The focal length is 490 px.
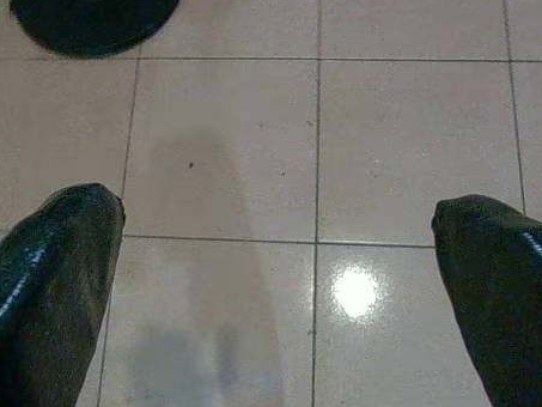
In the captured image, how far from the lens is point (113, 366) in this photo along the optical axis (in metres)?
0.669

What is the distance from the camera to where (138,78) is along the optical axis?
0.772 metres

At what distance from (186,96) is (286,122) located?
165 mm

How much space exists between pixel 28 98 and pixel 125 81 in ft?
0.525

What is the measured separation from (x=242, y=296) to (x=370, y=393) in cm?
21.2

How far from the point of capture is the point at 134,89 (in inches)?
30.25

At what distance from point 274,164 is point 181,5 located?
0.321 metres

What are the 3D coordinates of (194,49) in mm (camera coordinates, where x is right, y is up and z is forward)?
(-125, 250, 781)

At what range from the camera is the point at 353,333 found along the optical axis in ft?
2.207

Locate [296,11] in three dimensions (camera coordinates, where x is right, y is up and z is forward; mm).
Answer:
(41, 315, 791)

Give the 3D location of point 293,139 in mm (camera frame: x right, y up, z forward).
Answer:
(34, 98, 742)

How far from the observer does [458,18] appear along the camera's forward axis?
2.569 ft

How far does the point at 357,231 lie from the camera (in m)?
0.707

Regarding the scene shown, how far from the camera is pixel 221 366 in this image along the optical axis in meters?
0.666

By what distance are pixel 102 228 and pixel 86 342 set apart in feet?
0.067

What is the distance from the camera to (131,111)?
2.492ft

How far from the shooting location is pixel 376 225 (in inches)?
27.90

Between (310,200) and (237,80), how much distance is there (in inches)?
8.86
